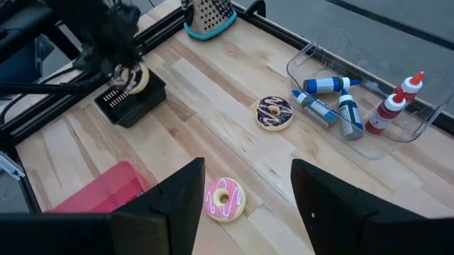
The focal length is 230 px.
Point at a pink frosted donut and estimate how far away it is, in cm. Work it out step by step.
Location: (224, 212)
Opposite edges: (225, 178), (225, 222)
Span in pixels = 222 - 178 = 44 px
Physical span ≈ 8.0 cm
Distance from the camera = focal length × physical span / span in pixels = 230 × 8.0 / 44 = 41.8 cm
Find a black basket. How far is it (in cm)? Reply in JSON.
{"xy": [136, 105], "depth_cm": 60.2}
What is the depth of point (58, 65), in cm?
148.2
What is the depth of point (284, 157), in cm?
48.4
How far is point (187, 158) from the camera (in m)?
0.517
